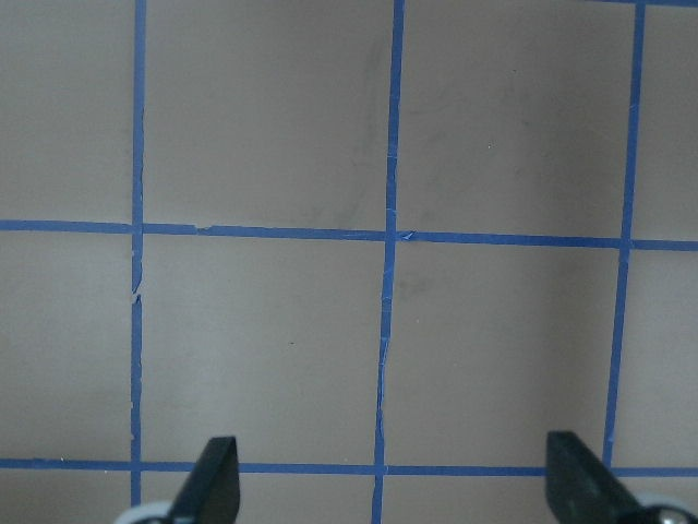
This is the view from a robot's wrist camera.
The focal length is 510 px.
The image puts the spot at pixel (678, 433) at a depth of 20.6 inches.
The camera is separated from the spot at pixel (127, 386) by 19.6 inches.
Along the camera's viewing axis, the spot at pixel (538, 361) is 20.1 inches out.
